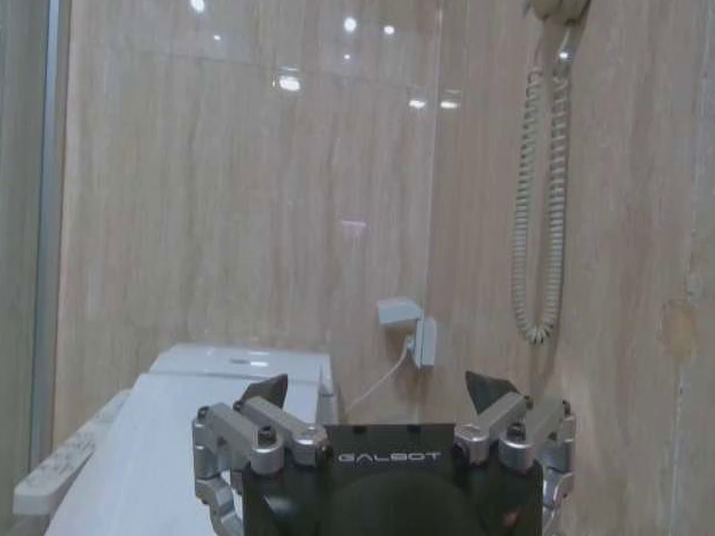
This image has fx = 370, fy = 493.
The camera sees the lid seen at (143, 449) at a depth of 58.6 cm.
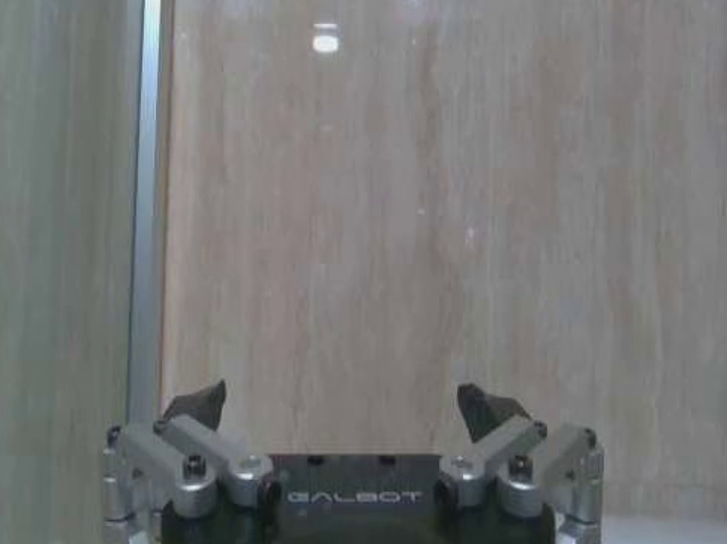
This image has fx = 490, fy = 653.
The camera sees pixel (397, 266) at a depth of 63.3 cm.
